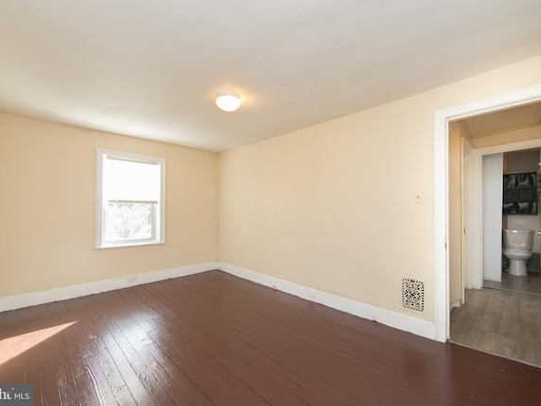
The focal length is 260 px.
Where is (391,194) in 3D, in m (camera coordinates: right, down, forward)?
(1.33, -0.10, 2.81)

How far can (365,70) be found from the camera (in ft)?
7.15

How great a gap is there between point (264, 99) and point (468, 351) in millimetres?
3070

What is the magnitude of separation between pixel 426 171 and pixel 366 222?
0.82 m

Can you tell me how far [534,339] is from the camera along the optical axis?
241 cm

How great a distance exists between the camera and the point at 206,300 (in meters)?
3.52

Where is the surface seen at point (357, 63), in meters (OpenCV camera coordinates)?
(0.71, -1.13, 2.06)

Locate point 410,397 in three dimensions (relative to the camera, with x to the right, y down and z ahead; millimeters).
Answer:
(945, 1315, 1721)

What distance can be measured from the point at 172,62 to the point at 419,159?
2476 millimetres

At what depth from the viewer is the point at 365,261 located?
300cm

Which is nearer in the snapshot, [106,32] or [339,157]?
[106,32]

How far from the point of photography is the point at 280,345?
2396 mm

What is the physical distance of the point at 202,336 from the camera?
101 inches

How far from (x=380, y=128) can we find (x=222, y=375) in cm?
286

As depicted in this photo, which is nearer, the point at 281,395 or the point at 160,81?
the point at 281,395

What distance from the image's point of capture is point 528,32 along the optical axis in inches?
66.6

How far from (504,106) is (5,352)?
4778mm

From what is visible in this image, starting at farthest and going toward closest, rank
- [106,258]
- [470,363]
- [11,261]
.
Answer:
[106,258] → [11,261] → [470,363]

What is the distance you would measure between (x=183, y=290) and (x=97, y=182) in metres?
2.07

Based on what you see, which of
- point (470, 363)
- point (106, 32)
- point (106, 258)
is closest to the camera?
point (106, 32)

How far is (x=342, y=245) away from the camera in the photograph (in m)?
3.22

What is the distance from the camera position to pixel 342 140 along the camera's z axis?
324cm

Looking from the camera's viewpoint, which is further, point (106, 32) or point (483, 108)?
point (483, 108)
